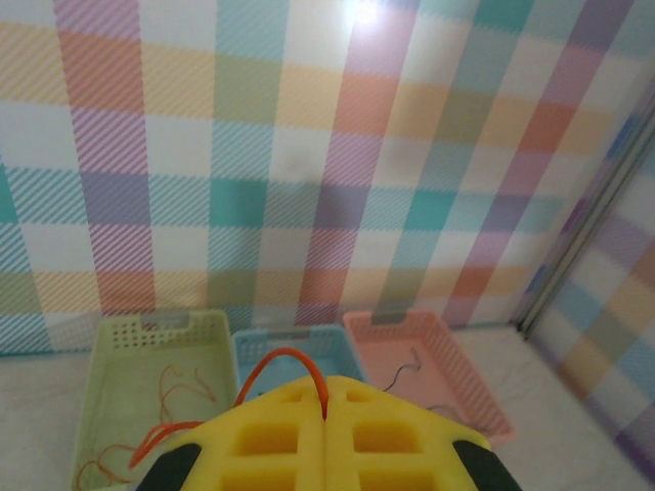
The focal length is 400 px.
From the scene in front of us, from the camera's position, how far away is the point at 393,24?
1.784ft

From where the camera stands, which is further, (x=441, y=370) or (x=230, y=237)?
(x=441, y=370)

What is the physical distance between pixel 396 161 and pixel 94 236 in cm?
49.1

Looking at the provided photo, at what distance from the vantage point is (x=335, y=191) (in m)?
0.67

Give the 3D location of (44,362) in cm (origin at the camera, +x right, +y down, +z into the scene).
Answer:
(-47.2, 19.7, 67.7)

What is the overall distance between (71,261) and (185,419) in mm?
307

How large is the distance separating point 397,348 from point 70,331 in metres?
0.62

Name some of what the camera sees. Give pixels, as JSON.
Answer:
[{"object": "thin orange cable", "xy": [306, 361]}]

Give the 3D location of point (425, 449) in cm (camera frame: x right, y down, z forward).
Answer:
(1.6, 3.2, 6.2)

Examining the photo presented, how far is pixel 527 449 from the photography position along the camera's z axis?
70.4cm

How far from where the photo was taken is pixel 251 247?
0.69 meters

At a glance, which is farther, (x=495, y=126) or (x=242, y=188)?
(x=495, y=126)

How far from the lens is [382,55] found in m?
0.56

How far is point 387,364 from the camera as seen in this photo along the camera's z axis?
80.2cm

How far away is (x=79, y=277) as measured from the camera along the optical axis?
0.64m

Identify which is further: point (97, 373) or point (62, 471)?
point (97, 373)

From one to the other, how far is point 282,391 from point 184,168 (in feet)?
1.83

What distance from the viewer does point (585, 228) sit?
2.792 ft
